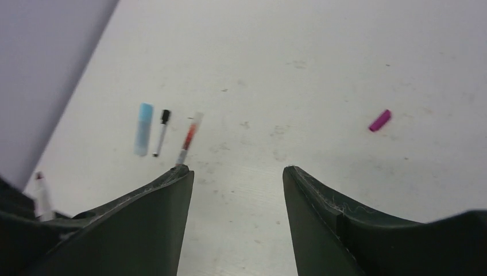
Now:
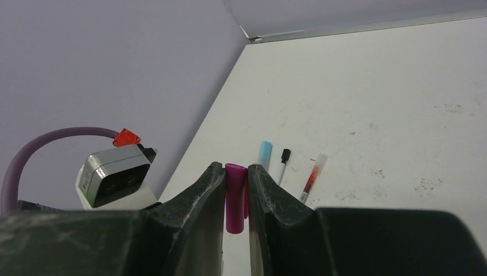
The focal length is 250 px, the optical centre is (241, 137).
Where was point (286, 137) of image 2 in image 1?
[165, 97]
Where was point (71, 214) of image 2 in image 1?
on the gripper
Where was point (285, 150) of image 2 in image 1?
[164, 111]
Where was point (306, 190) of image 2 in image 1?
[185, 147]
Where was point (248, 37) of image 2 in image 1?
out of view
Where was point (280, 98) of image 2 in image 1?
[159, 57]
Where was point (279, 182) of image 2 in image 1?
[160, 143]
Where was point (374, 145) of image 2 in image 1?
[242, 100]
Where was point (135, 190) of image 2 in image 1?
moved
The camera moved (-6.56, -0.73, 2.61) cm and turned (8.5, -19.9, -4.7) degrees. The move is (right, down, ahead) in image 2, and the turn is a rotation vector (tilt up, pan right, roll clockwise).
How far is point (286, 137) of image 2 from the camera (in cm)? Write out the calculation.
Match in image 1: (165, 97)
Lens distortion: small
With the camera's turn undone = (165, 97) rotated by (-8.5, 19.9, 4.7) degrees = (256, 133)
Parallax in x = 256 − 286 = -30 px
Pixels from centre = 256 − 241 = 15 px
Depth = (focal length × move right − pixels from centre × move ahead) / parallax = (250 × (-6.56) − 15 × 2.61) / (-30) = (-1640 − 39.15) / (-30) = -1679.15 / (-30) = 56.0 cm
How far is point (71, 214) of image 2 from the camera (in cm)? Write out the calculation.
Match in image 1: it moves with the camera, so can't triangulate
Depth by eye ≈ 3.3 cm
